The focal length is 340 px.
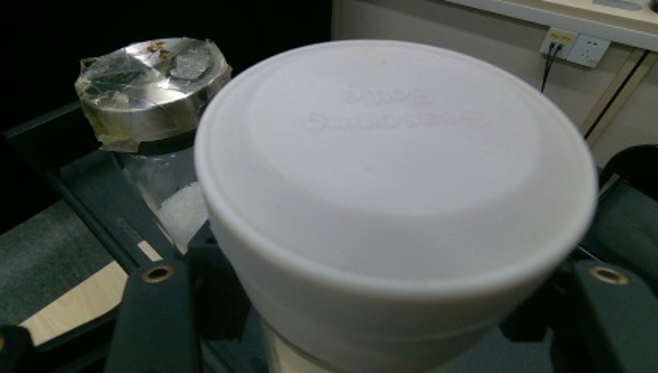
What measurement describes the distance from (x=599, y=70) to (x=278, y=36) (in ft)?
4.027

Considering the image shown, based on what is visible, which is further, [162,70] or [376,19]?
[376,19]

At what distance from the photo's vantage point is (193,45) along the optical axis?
16.0 cm

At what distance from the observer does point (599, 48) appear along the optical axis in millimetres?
1140

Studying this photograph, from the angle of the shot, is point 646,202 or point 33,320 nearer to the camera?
point 33,320

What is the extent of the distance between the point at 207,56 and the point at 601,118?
1615 millimetres

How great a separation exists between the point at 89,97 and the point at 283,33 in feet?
4.712

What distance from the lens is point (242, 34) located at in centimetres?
134.4

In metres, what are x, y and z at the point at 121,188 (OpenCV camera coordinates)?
(-0.156, 0.001, 0.254)

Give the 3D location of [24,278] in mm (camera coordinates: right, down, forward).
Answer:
(-1096, 330, 1208)

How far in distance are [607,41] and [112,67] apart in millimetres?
1475

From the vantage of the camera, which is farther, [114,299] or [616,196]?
[616,196]

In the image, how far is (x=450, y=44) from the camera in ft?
4.877

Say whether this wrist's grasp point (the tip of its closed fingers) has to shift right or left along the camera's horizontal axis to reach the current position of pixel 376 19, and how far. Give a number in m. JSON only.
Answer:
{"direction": "right", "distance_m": 0.226}

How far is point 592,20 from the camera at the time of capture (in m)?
1.107

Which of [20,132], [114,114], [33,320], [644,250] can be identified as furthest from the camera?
[644,250]

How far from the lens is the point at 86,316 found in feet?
1.560

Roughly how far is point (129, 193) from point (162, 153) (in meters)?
0.142

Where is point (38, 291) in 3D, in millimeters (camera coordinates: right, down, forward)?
(-1021, 366, 1179)

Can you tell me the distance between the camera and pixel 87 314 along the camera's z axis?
47.7 centimetres

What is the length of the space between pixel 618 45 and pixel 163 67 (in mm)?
1499

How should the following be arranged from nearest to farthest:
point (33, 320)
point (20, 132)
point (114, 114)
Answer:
point (114, 114) → point (20, 132) → point (33, 320)

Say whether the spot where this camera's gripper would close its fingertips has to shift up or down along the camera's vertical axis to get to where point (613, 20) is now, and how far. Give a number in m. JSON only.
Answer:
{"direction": "up", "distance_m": 0.545}

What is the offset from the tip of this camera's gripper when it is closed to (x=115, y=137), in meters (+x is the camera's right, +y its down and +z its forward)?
(-0.095, -0.028, 0.023)

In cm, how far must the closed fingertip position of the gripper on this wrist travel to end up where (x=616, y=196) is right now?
109.4

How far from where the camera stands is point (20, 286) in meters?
1.188

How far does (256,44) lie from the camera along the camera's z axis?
142.4 centimetres
